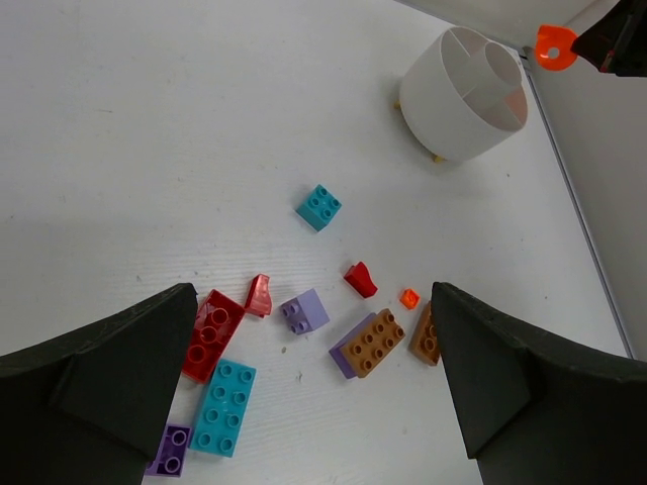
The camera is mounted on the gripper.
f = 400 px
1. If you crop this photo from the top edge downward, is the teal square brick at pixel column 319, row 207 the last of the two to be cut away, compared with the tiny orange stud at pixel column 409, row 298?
no
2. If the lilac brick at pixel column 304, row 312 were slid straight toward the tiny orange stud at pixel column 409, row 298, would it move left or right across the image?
right
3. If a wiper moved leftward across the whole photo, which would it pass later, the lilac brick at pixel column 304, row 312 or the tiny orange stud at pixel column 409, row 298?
the lilac brick
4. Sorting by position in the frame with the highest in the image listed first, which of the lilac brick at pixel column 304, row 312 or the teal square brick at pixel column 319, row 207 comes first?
the teal square brick
